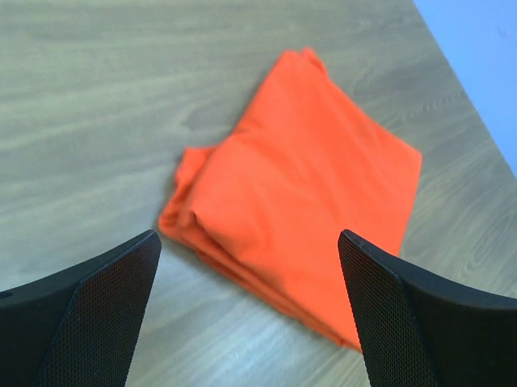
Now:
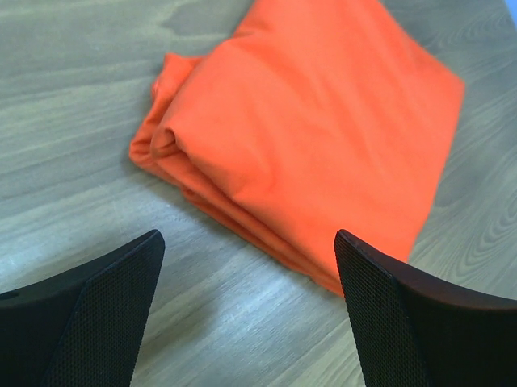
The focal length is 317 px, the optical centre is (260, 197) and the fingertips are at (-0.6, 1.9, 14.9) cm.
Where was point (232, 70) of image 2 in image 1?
[235, 161]
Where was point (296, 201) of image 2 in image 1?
[286, 260]
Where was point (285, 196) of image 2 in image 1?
[276, 255]
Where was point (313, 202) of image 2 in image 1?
[299, 259]
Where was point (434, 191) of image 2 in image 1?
[401, 244]
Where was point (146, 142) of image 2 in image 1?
[171, 216]
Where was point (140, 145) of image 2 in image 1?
[167, 219]
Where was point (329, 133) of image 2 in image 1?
[311, 204]
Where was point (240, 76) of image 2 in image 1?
[241, 165]
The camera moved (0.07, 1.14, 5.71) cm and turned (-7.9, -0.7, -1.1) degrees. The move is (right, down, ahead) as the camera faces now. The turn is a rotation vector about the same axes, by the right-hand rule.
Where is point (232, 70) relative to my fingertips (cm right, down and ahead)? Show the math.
In image 1: (235, 161)
Lens distortion: small
Corrected for the turn = (235, 161) rotated by (7.9, 0.7, 1.1) degrees = (239, 115)
Parallax in y = 115 - 70 = 45 px
Pixels from centre = 115 - 197 = -82 px
Depth = (focal length · move down - pixels from centre · move ahead) / parallax = (317 · 1.14 - (-82) · 5.71) / 45 = (361.38 - (-468.22)) / 45 = 829.6 / 45 = 18.4 cm
Right of the camera = (x - centre x) · depth / focal length = (232 - 260) · 18.4 / 317 = -1.6 cm
Down from the camera = (y - centre y) · depth / focal length = (70 - 197) · 18.4 / 317 = -7.4 cm
From the fingertips = (right, down, depth) - fingertips = (-1.6, -7.4, 18.4) - (-0.6, 1.9, 14.9) = (-1.0, -9.3, 3.5) cm
Between the fingers? no
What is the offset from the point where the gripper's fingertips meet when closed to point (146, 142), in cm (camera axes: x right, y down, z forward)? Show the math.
In image 1: (171, 216)
Lens distortion: small
Corrected for the turn = (171, 216) rotated by (7.9, 0.7, 1.1) degrees = (175, 171)
Parallax in x = 175 - 146 = 29 px
Pixels from centre = 175 - 260 = -85 px
Depth = (focal length · move right - pixels from centre · move ahead) / parallax = (317 · 0.07 - (-85) · 5.71) / 29 = (22.19 - (-485.35)) / 29 = 507.54 / 29 = 17.5 cm
Right of the camera = (x - centre x) · depth / focal length = (146 - 260) · 17.5 / 317 = -6.3 cm
Down from the camera = (y - centre y) · depth / focal length = (142 - 197) · 17.5 / 317 = -3.0 cm
From the fingertips = (right, down, depth) - fingertips = (-6.3, -3.0, 17.5) - (-0.6, 1.9, 14.9) = (-5.7, -4.9, 2.6) cm
Between the fingers? no
